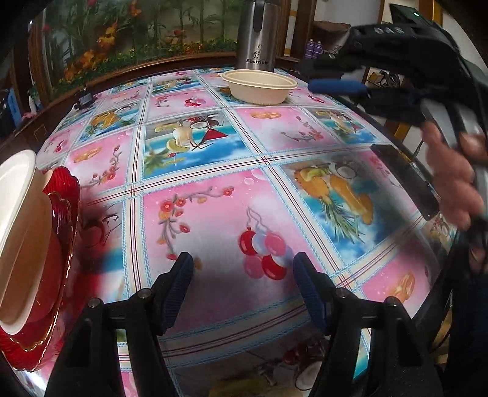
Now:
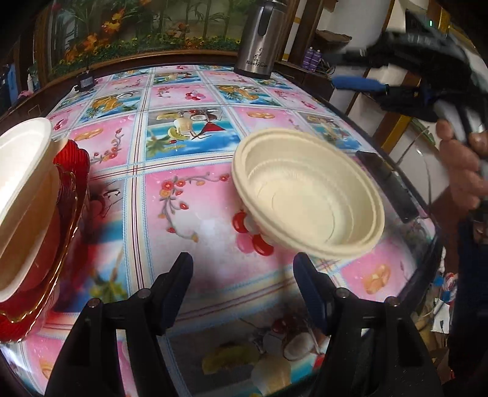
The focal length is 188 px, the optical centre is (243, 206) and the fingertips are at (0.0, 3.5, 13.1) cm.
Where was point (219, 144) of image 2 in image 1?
[221, 153]
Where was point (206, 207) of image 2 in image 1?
[209, 228]
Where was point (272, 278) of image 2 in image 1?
[284, 305]
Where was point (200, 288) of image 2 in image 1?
[205, 320]
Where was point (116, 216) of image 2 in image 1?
[116, 243]
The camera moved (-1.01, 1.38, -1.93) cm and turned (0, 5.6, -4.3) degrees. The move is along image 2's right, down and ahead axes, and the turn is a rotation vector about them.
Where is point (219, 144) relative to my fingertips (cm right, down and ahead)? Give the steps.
Same point in image 1: (221, 153)
Lens distortion: too large to triangulate
Depth: about 22.6 cm
Right of the camera: about -3.1 cm
Down from the camera: about -7.7 cm
From the fingertips = (right, down, depth) - fingertips = (-3.1, -7.7, 22.6) - (0.0, 3.5, 13.1) = (-3.1, -11.2, 9.5) cm
Would closing now pinch that exact spot? no
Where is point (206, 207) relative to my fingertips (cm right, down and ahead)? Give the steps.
Same point in image 1: (209, 228)
Lens distortion: small
Without the rotation = (209, 228) rotated by (0, -5.6, 4.3) degrees = (188, 225)
Parallax in x = 188 - 206 = -18 px
Pixels from centre = 188 - 243 = -55 px
Depth = (focal length * move right - pixels from centre * move ahead) / parallax = (188 * (-1.01) - (-55) * (-1.93)) / (-18) = (-189.88 - 106.15) / (-18) = -296.03 / (-18) = 16.4 cm
Right of the camera = (x - centre x) * depth / focal length = (206 - 243) * 16.4 / 188 = -3.2 cm
Down from the camera = (y - centre y) * depth / focal length = (207 - 206) * 16.4 / 188 = 0.1 cm
From the fingertips = (right, down, depth) - fingertips = (-3.2, 0.1, 16.4) - (0.0, 3.5, 13.1) = (-3.2, -3.4, 3.3) cm
Would closing now pinch that exact spot? no
